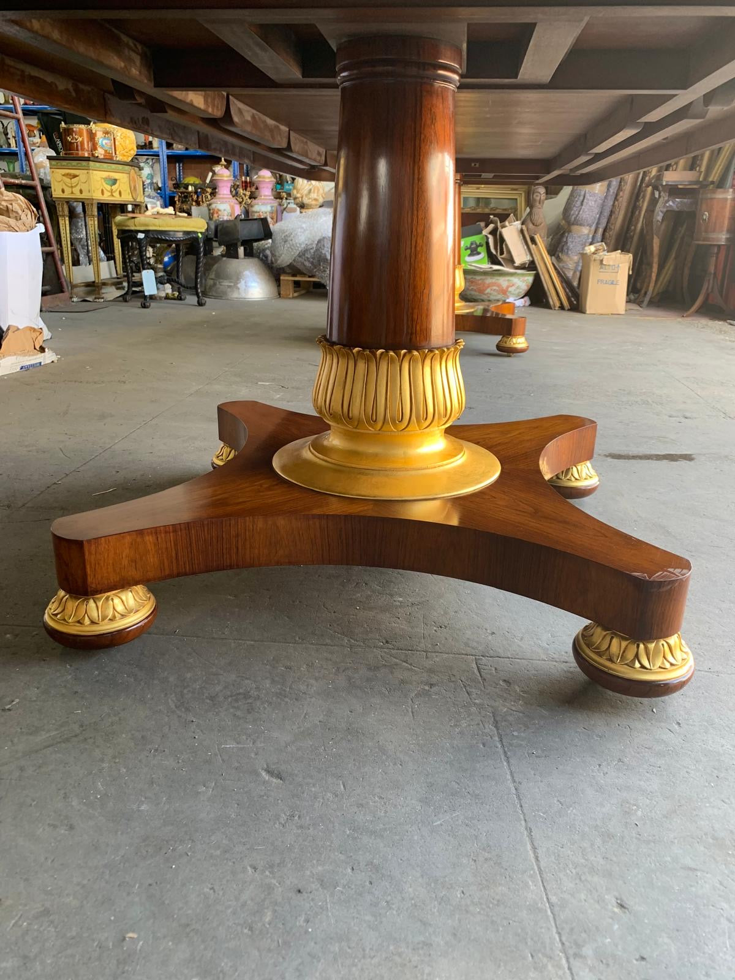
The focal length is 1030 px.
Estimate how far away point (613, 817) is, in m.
1.639
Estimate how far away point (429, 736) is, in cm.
173.2
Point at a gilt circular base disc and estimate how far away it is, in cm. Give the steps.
Pixel: (389, 479)
Opposite edges: (274, 468), (499, 475)
Size in the image = sqrt((499 - 274)^2 + (475 - 468)^2) = 225 px
Physical size ≈ 42.9 cm
Distance from the camera = focal length * physical size / size in the image = 1030 * 42.9 / 225 = 196.4 cm
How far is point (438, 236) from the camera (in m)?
1.902
